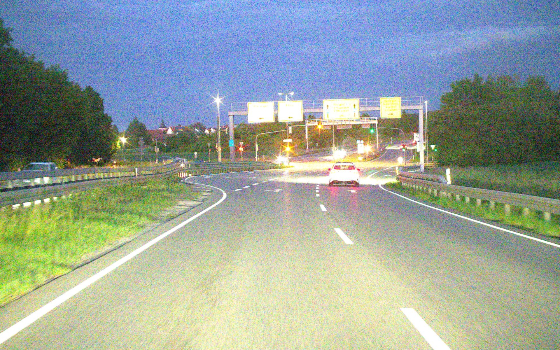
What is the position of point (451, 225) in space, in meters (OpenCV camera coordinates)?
(3.90, 1.21, 22.57)

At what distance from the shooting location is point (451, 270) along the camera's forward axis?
44.1 feet

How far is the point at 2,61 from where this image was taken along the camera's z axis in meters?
64.3

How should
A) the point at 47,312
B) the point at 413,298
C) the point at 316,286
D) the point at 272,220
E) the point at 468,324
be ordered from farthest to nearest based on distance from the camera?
the point at 272,220, the point at 316,286, the point at 413,298, the point at 47,312, the point at 468,324

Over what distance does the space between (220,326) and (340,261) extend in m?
5.71

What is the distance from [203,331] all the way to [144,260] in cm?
630

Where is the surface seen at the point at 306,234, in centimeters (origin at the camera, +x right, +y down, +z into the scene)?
(57, 123, 1970)

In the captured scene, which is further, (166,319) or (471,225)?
(471,225)

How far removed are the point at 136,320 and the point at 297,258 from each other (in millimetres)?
5946

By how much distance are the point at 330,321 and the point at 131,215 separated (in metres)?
15.0

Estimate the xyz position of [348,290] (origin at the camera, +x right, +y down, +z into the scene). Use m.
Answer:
(0.81, 1.35, 11.47)

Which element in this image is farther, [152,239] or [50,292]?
[152,239]

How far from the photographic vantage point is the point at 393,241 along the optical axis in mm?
18185

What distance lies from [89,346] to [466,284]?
5362 millimetres

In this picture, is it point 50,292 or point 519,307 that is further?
point 50,292

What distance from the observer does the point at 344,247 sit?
1691 cm

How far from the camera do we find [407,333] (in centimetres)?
865

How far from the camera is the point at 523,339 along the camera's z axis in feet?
27.3

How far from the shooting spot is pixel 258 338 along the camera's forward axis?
8.42 m

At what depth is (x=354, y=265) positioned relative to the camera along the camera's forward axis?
45.9 feet

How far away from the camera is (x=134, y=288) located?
11.6 m

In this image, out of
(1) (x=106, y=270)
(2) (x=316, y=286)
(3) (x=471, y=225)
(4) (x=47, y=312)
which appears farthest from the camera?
(3) (x=471, y=225)

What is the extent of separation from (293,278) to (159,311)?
3.04 m
